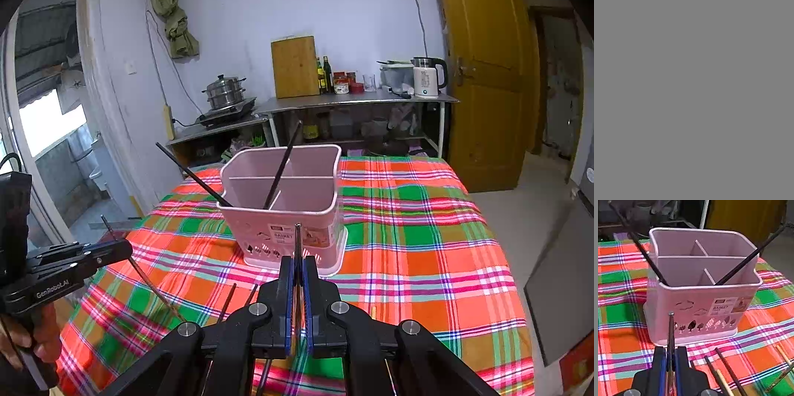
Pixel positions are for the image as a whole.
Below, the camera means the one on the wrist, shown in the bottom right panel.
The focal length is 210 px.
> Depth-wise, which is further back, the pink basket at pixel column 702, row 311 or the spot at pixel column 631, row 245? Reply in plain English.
Looking at the pink basket at pixel column 702, row 311 and the spot at pixel column 631, row 245, the one further back is the spot at pixel column 631, row 245.
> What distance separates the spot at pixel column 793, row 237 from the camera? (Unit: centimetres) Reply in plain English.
Along the camera's viewing axis, the spot at pixel column 793, row 237 is 339.1cm out.
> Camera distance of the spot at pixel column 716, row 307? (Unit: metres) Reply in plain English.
Measured from the camera, the spot at pixel column 716, row 307 is 0.290m away.
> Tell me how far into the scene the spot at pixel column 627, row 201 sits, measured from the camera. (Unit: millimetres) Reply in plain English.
The spot at pixel column 627, row 201 is at a depth of 1421mm.
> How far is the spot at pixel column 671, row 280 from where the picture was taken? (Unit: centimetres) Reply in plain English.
The camera is separated from the spot at pixel column 671, row 280 by 28.2cm.
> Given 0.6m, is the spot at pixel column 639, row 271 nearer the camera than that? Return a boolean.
True
